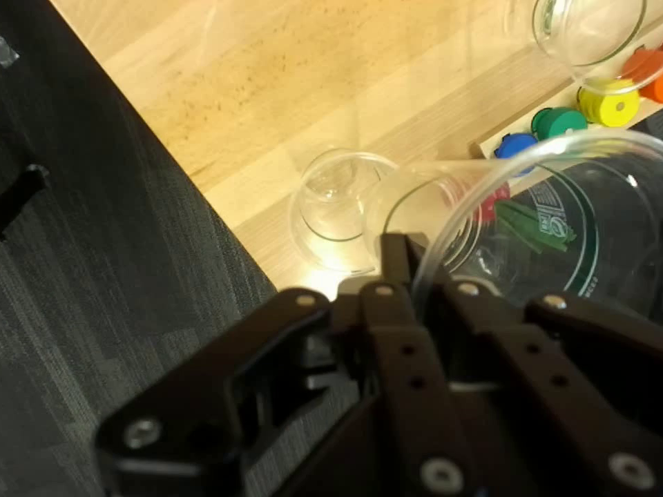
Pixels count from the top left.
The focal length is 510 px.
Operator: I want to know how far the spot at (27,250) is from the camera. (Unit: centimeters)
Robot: Roughly 135.9 centimeters
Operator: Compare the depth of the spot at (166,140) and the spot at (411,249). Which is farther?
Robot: The spot at (166,140)
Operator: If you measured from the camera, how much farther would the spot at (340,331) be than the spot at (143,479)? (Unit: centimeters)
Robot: Roughly 4.4 centimeters
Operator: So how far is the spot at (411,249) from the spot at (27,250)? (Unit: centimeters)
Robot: Roughly 146.9 centimeters
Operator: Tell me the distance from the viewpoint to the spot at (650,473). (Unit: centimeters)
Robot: Roughly 6.8 centimeters
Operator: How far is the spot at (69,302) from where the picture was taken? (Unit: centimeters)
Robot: Roughly 143.7 centimeters
